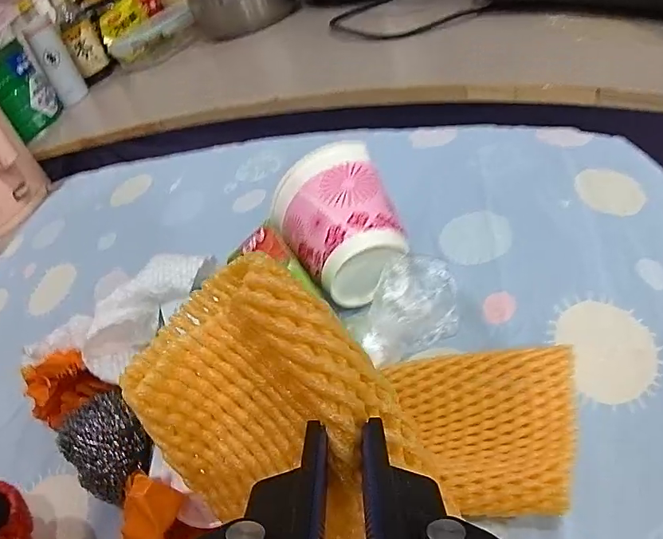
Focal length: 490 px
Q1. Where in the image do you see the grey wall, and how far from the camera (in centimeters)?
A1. This image doesn't seem to have a grey wall in it.

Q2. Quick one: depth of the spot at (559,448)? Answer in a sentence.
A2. From the viewpoint of this photo, the spot at (559,448) is 16.4 centimeters away.

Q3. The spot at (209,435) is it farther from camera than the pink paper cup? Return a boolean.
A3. False

